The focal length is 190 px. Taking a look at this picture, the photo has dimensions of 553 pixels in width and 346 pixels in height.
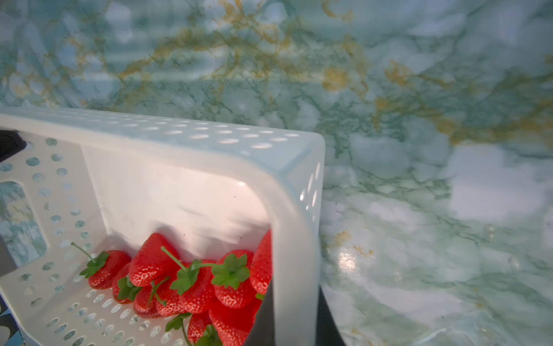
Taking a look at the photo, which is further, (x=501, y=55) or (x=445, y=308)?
(x=445, y=308)

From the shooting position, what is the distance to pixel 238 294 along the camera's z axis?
136 mm

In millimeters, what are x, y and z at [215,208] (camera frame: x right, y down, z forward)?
(-58, 30, 163)

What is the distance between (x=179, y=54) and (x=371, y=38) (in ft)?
0.449

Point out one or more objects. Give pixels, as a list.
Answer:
- side wall (179, 143)

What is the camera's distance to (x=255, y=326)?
0.221ft

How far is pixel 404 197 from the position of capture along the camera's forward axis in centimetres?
12.1

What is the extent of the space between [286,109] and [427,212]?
0.107 m

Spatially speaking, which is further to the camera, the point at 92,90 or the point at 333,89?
the point at 92,90

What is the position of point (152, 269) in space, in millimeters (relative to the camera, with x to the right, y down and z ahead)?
(-122, 85, 177)

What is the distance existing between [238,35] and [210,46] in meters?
0.024

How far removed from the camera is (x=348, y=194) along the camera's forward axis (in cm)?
13.1

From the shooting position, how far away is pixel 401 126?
113 millimetres

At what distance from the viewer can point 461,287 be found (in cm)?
12.2

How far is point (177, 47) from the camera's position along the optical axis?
0.484ft

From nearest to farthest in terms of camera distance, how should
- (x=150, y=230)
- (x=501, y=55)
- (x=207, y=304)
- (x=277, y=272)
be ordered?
1. (x=277, y=272)
2. (x=501, y=55)
3. (x=207, y=304)
4. (x=150, y=230)

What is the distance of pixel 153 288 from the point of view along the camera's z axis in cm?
17.6

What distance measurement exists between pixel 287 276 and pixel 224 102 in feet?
0.406
